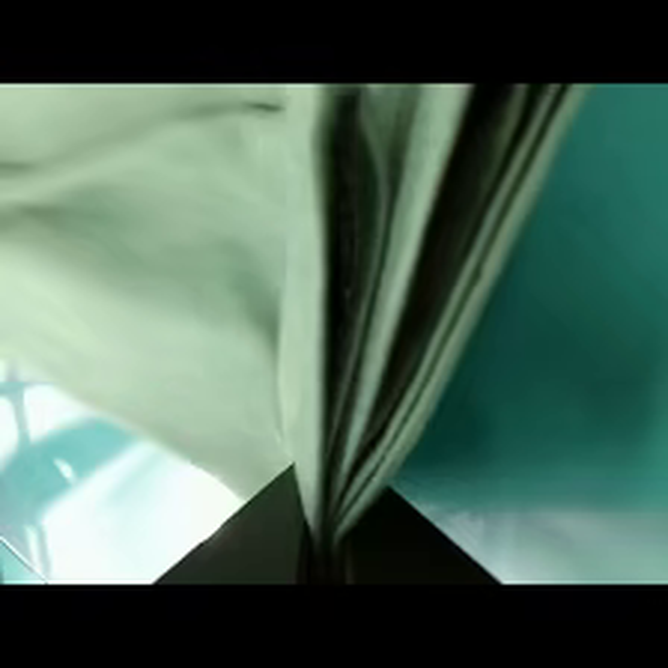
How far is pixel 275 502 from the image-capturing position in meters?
0.14

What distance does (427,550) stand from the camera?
11.4 cm

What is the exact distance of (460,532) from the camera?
19.3 centimetres

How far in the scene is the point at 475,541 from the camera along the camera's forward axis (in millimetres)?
192

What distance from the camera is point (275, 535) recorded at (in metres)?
0.12

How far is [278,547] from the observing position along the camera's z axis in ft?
0.38
